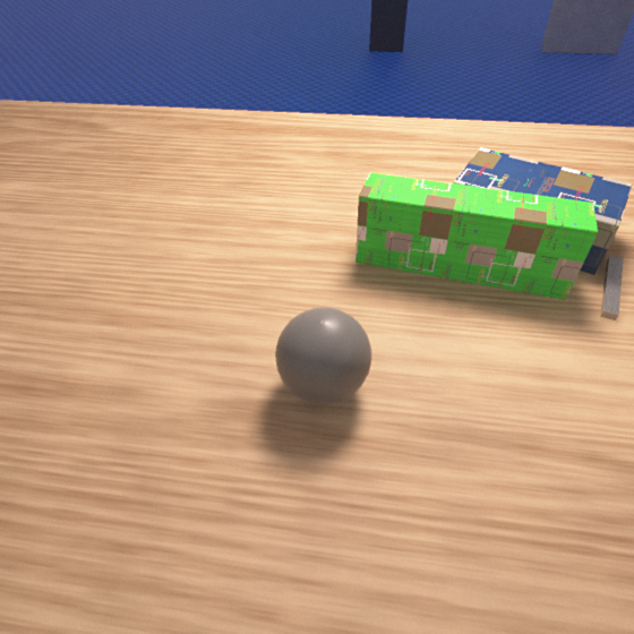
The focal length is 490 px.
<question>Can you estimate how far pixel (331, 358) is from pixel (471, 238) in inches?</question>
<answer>7.1 inches.</answer>
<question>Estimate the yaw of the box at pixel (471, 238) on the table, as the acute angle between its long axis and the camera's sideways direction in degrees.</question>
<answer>17°.</answer>
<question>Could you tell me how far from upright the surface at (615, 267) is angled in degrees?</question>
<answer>89°.</answer>
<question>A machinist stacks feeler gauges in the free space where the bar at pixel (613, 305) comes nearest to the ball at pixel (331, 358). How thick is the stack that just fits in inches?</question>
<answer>8.1 inches.</answer>
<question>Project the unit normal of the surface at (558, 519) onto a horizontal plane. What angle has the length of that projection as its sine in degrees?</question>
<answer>0°.</answer>
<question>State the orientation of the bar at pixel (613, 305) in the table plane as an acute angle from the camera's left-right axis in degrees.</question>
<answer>64°.</answer>
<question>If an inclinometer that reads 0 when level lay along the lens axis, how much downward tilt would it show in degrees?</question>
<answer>46°.</answer>
